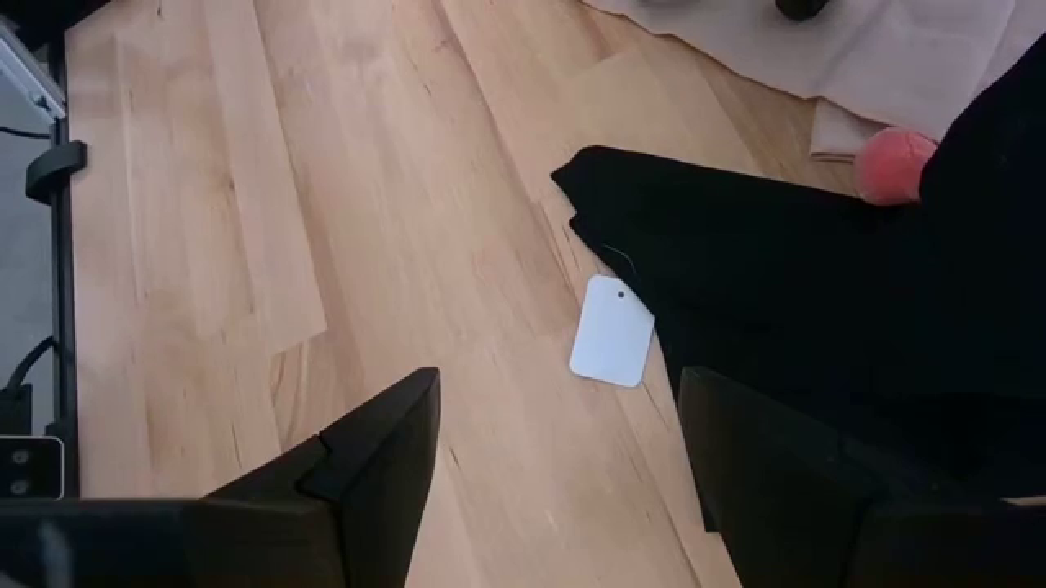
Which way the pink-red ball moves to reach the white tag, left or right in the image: left.
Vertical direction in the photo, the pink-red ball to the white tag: down.
